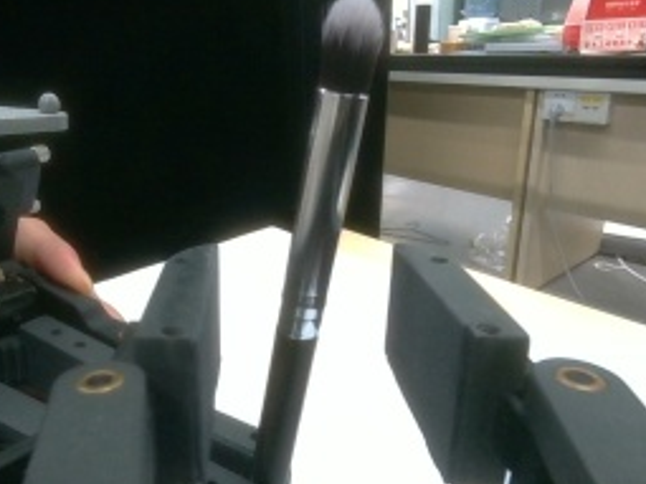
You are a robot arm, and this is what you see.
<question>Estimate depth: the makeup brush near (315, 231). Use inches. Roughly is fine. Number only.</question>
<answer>3</answer>
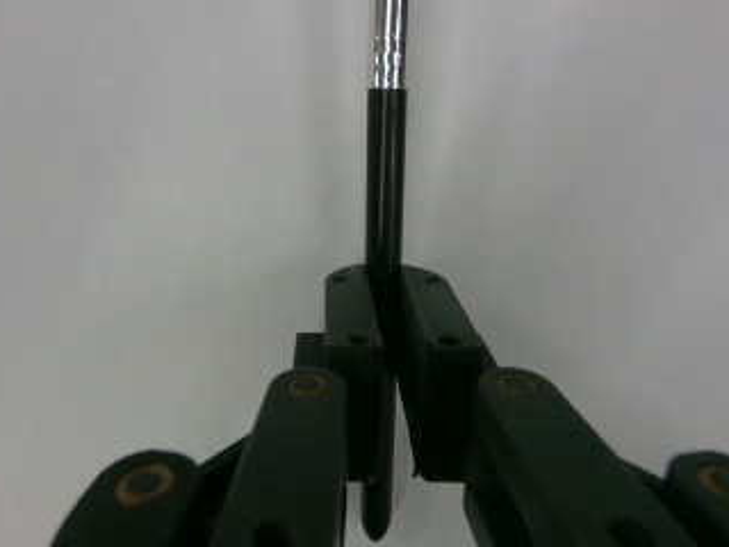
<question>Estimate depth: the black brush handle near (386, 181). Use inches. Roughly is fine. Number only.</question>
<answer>3</answer>
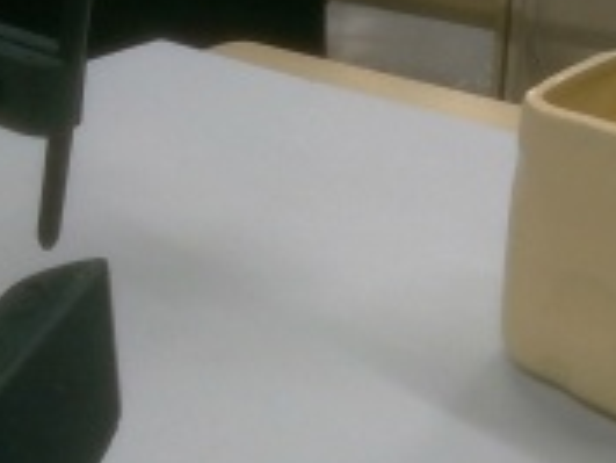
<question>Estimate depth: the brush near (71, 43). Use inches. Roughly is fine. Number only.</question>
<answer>9</answer>
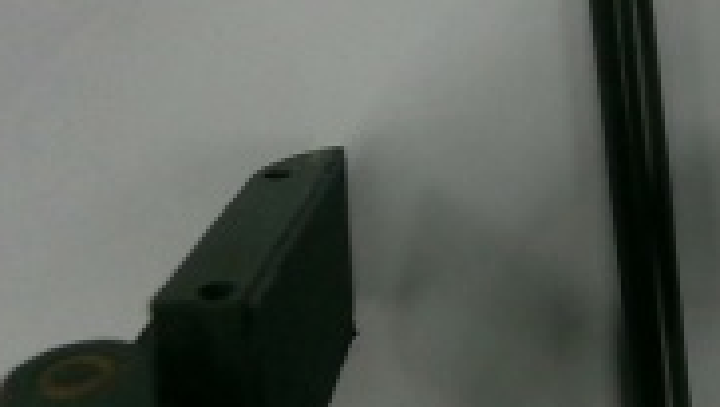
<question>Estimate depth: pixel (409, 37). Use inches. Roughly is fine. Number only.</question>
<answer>4</answer>
